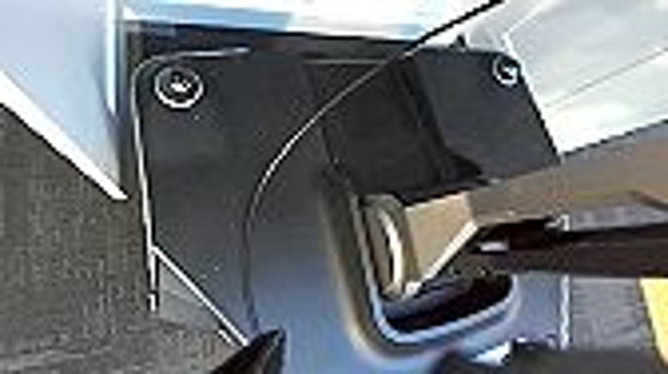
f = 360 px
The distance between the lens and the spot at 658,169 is 181 millimetres.
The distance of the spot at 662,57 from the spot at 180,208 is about 783 millimetres.
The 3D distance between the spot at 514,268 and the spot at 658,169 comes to 124 millimetres.
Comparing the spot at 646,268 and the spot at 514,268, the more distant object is the spot at 514,268.
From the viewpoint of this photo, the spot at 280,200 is 437 millimetres away.
